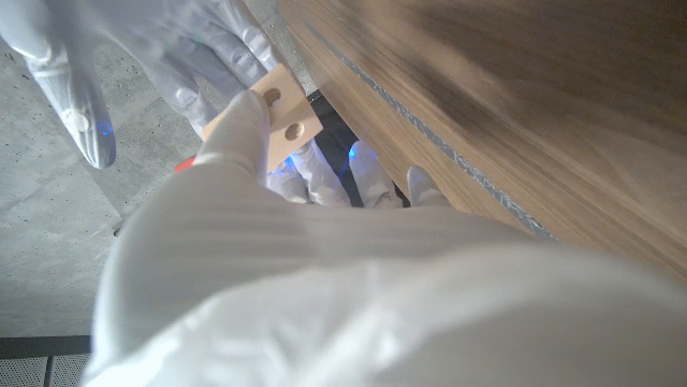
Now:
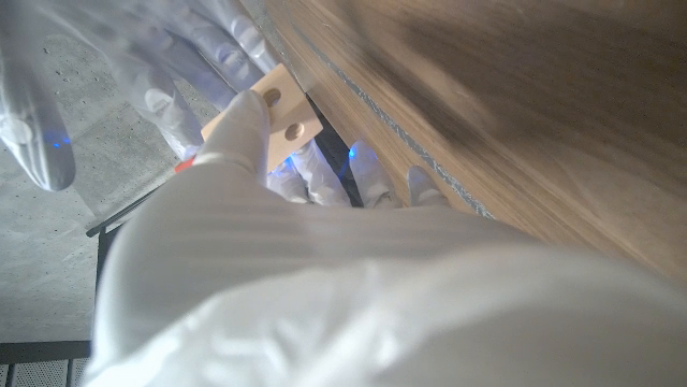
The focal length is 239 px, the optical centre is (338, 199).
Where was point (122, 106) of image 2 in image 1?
[143, 111]
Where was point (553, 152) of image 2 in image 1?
[589, 135]
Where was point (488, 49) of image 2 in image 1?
[517, 31]
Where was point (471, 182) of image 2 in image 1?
[495, 172]
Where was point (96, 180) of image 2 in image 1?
[121, 182]
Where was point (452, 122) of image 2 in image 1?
[475, 110]
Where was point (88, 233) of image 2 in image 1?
[115, 233]
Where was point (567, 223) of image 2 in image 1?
[603, 210]
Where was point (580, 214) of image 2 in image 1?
[619, 201]
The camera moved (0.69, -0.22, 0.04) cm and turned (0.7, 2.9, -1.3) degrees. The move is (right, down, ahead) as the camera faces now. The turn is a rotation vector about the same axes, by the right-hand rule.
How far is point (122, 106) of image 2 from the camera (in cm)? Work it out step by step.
In image 1: (143, 111)
Lens distortion: small, but non-square pixels can throw off triangulation
Depth by eye ≈ 62.6 cm
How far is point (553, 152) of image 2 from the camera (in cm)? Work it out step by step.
In image 1: (589, 135)
Lens distortion: small
With the camera's turn undone = (589, 135) rotated by (-0.7, -2.9, 1.3) degrees = (565, 146)
Disparity in x = 565 − 553 = 12 px
Pixels from centre = 565 − 338 = 227 px
Depth = (focal length × move right − pixels from centre × move ahead) ÷ disparity = (239 × 0.69 − 227 × 0.04) ÷ 12 = (164.91 − 9.08) ÷ 12 = 155.83 ÷ 12 = 13.0 cm
